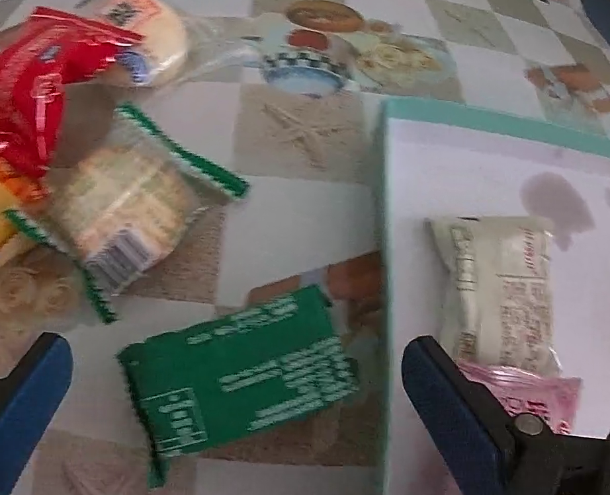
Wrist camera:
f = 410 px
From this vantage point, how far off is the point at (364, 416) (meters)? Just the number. 0.148
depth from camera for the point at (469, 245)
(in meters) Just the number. 0.158
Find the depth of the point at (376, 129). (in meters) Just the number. 0.184
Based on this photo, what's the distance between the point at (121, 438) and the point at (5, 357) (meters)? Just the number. 0.063
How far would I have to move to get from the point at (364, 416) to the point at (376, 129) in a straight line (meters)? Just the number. 0.126
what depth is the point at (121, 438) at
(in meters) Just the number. 0.132
